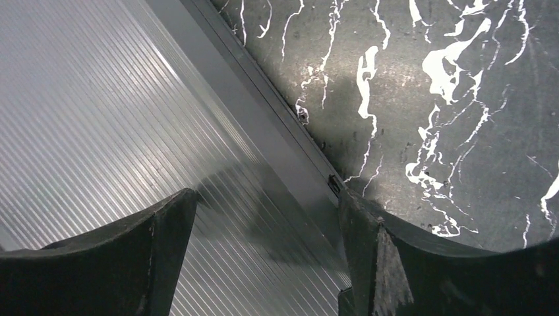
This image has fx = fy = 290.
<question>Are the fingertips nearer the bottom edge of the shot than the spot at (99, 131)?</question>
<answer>yes</answer>
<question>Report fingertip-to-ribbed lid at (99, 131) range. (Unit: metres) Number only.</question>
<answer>0.097</answer>
